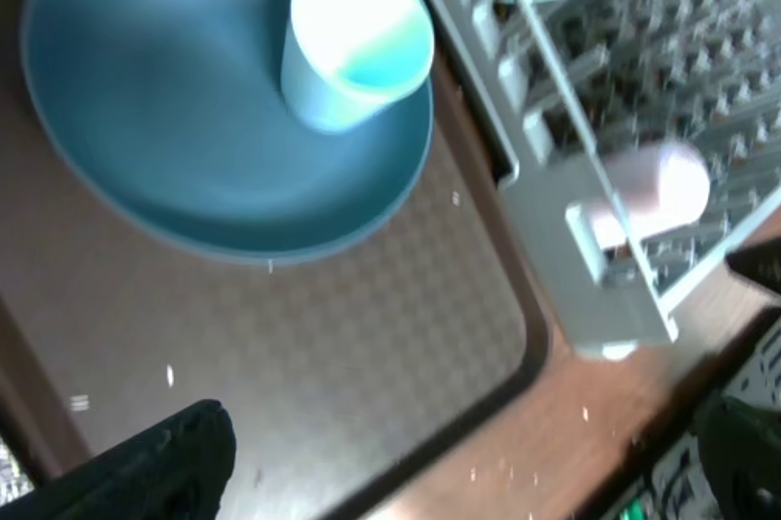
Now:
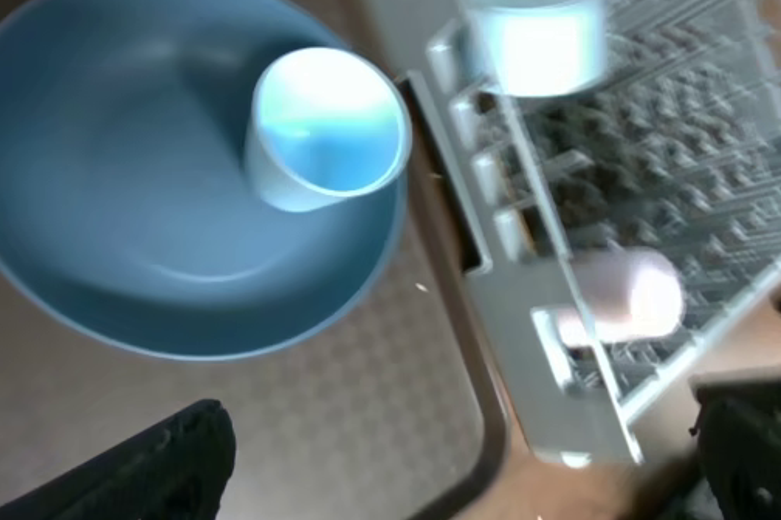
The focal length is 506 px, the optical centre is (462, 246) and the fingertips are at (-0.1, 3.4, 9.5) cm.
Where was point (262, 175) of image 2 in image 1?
[298, 93]
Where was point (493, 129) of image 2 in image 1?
[513, 36]
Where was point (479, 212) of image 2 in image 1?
[505, 121]
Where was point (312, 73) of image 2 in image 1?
out of view
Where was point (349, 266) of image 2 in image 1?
[389, 175]
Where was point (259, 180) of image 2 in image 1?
[296, 99]
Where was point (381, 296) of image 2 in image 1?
[419, 208]
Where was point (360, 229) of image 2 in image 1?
[395, 142]
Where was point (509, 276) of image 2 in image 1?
[539, 178]
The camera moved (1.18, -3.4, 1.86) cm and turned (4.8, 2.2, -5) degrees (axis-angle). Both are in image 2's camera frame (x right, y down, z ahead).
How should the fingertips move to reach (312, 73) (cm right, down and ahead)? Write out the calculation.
Same point in image 1: out of view, so can't triangulate
Depth: about 25.8 cm
Right of the camera = (x - centre x) * depth / focal length = (312 - 462) * 25.8 / 506 = -7.6 cm
Down from the camera = (y - centre y) * depth / focal length = (73 - 246) * 25.8 / 506 = -8.8 cm
From the fingertips = (right, down, depth) - fingertips = (-7.6, -8.8, 25.8) - (-0.1, 3.4, 9.5) = (-7.5, -12.2, 16.3) cm
If I closed now, would that point be between the fingertips? no
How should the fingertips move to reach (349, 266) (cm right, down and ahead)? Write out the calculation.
Same point in image 1: (389, 175)
Lens distortion: small
With the camera's turn undone = (389, 175) rotated by (-4.8, -2.2, 5) degrees = (374, 211)
Disparity in y = 211 - 266 = -55 px
Pixels from centre = 211 - 246 = -35 px
Depth = (focal length * move down - pixels from centre * move ahead) / disparity = (506 * (-3.4) - (-35) * 1.86) / (-55) = (-1720.4 - (-65.1)) / (-55) = -1655.3 / (-55) = 30.1 cm
Right of the camera = (x - centre x) * depth / focal length = (349 - 462) * 30.1 / 506 = -6.7 cm
Down from the camera = (y - centre y) * depth / focal length = (266 - 246) * 30.1 / 506 = 1.2 cm
From the fingertips = (right, down, depth) - fingertips = (-6.7, 1.2, 30.1) - (-0.1, 3.4, 9.5) = (-6.6, -2.2, 20.6) cm
If I closed now, would that point be between the fingertips? no
